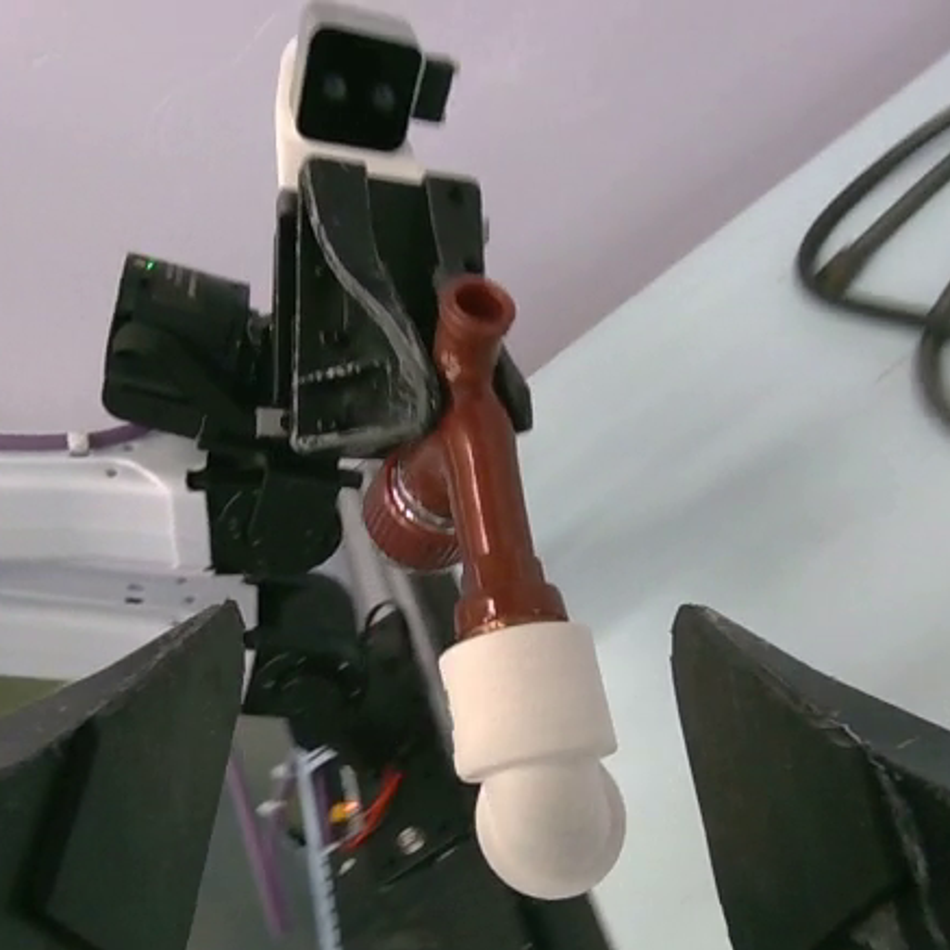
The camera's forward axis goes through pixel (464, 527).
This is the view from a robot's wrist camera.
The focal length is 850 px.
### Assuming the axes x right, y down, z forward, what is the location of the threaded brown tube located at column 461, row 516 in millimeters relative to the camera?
[-1, -3, 213]

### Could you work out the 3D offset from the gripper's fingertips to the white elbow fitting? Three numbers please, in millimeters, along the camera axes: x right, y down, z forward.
[14, 18, 36]

